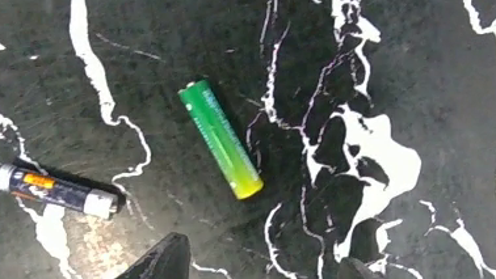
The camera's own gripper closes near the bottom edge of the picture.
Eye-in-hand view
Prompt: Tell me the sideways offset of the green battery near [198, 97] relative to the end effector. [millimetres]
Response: left 21 mm

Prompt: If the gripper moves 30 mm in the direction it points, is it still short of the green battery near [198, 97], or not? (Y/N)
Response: Y

